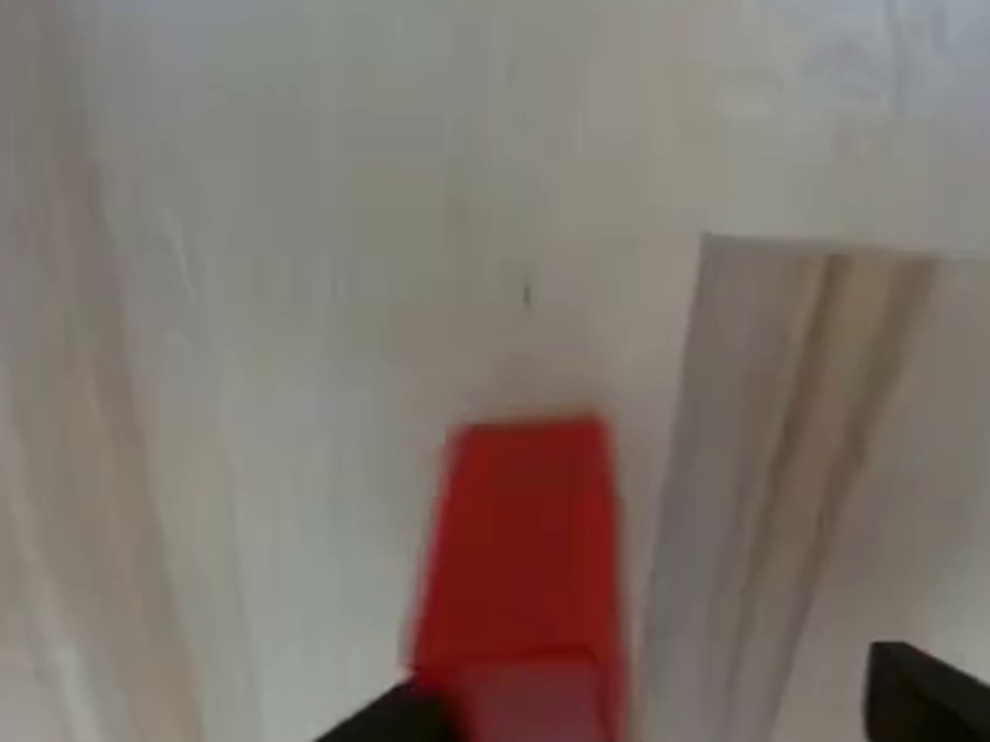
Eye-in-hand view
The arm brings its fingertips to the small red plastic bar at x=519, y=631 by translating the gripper 1.6 cm left, 1.9 cm up and 2.5 cm back.
